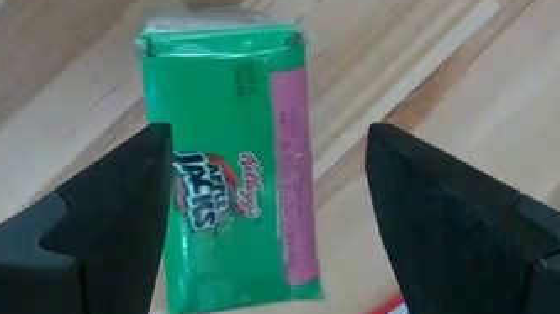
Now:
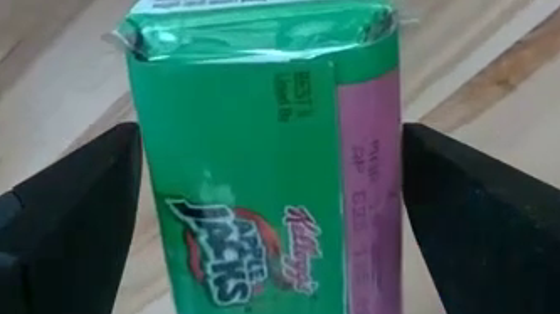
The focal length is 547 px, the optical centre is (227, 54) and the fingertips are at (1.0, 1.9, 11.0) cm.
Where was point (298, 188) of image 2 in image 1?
[248, 140]
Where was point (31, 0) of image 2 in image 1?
[12, 66]
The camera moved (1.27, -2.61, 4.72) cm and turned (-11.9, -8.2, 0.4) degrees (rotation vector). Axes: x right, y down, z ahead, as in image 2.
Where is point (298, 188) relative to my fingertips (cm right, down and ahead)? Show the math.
Match in image 1: (248, 140)
Lens distortion: small
Corrected for the turn = (248, 140) rotated by (11.9, 8.2, -0.4) degrees = (327, 26)
Disparity in y = 26 − 188 = -162 px
Pixels from centre = 26 − 54 = -28 px
Depth = (focal length × move down − pixels from centre × move ahead) / disparity = (547 × (-2.61) − (-28) × 4.72) / (-162) = (-1427.67 − (-132.16)) / (-162) = -1295.51 / (-162) = 8.0 cm
Right of the camera = (x − centre x) × depth / focal length = (298 − 227) × 8.0 / 547 = 1.0 cm
Down from the camera = (y − centre y) × depth / focal length = (188 − 54) × 8.0 / 547 = 2.0 cm
From the fingertips = (right, down, depth) − fingertips = (1.0, 2.0, 8.0) − (1.0, 1.9, 11.0) = (0.0, 0.1, -3.0) cm
Is that point where the fingertips would close? maybe
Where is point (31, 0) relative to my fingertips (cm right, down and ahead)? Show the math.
Match in image 1: (12, 66)
Lens distortion: small
Corrected for the turn = (12, 66) rotated by (11.9, 8.2, -0.4) degrees = (95, -46)
Disparity in x = 95 − 31 = 64 px
Pixels from centre = 95 − 227 = -132 px
Depth = (focal length × move right − pixels from centre × move ahead) / disparity = (547 × 1.27 − (-132) × 4.72) / 64 = (694.69 − (-623.04)) / 64 = 1317.73 / 64 = 20.6 cm
Right of the camera = (x − centre x) × depth / focal length = (31 − 227) × 20.6 / 547 = -7.4 cm
Down from the camera = (y − centre y) × depth / focal length = (0 − 54) × 20.6 / 547 = -2.0 cm
From the fingertips = (right, down, depth) − fingertips = (-7.4, -2.0, 20.6) − (1.0, 1.9, 11.0) = (-8.4, -3.9, 9.6) cm
Is that point where the fingertips would close? no
